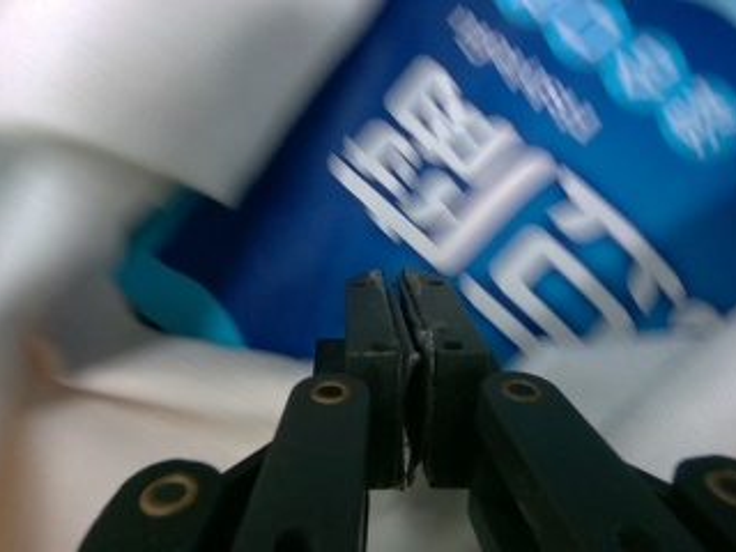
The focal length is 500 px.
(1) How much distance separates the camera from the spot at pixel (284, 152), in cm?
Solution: 11.8 centimetres
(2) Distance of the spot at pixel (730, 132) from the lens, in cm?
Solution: 10.5 centimetres
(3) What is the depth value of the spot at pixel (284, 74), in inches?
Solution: 4.4 inches
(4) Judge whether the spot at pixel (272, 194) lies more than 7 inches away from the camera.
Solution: no
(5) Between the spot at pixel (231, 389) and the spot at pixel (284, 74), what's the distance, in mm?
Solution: 69 millimetres
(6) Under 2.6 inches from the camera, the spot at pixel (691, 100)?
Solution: no
